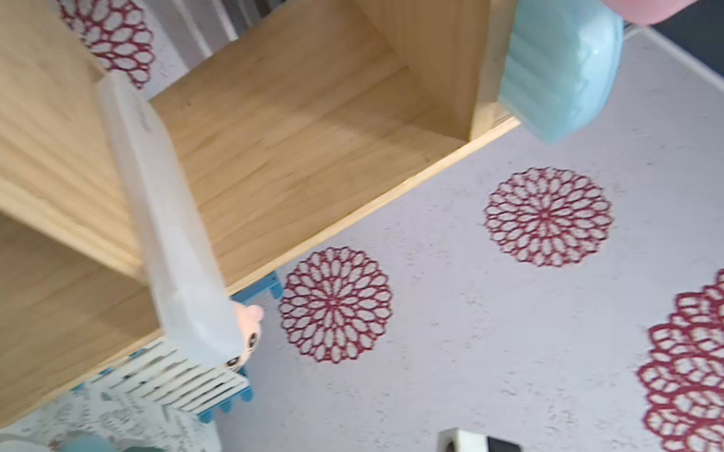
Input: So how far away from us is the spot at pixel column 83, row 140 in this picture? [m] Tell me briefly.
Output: 0.226 m or so.
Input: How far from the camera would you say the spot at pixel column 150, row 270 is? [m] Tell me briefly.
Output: Roughly 0.215 m.
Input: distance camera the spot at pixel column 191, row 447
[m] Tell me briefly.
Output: It's 0.534 m away.
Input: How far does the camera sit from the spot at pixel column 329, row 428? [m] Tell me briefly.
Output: I'd estimate 0.709 m.
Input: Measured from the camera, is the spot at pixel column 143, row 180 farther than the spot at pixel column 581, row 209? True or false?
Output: false
